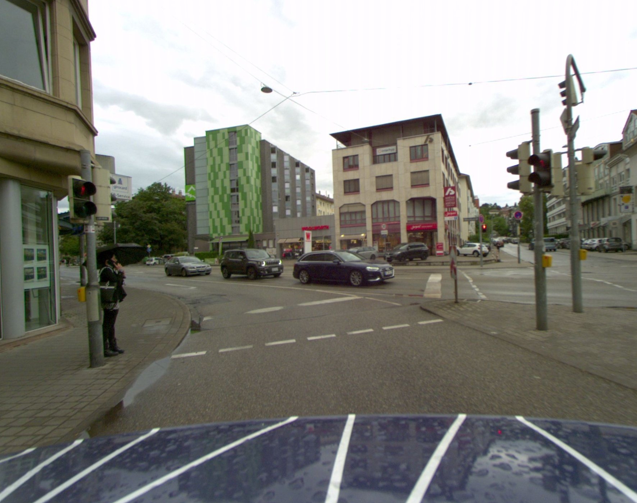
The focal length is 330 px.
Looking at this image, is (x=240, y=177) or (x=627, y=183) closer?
(x=627, y=183)

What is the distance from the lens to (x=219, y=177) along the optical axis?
188 feet

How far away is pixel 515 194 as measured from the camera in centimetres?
507

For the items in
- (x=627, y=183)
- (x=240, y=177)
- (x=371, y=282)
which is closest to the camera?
(x=371, y=282)

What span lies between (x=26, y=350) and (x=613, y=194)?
5676cm

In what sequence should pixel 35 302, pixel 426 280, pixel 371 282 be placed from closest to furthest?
1. pixel 35 302
2. pixel 371 282
3. pixel 426 280

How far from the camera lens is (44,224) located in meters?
7.90

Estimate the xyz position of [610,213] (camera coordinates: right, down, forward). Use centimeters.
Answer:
(4114, -536, 4165)

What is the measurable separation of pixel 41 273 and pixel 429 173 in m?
35.7

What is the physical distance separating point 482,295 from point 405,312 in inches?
135

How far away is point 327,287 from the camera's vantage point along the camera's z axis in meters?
13.2

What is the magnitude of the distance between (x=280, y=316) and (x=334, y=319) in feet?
5.16

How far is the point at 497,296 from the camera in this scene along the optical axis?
921 cm

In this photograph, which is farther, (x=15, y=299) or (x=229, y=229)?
(x=229, y=229)

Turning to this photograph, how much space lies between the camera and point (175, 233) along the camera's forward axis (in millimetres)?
82640

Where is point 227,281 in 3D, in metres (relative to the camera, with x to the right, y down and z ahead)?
(-4.94, 1.69, 18.94)

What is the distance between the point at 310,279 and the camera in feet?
45.4

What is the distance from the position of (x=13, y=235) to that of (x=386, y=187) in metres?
36.0

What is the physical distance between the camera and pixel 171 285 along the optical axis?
18526mm

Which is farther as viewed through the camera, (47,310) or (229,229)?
(229,229)

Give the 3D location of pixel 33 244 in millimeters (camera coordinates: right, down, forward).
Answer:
(-6564, -170, 8421)

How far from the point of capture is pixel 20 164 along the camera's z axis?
6157 millimetres

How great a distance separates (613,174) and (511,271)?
123 feet
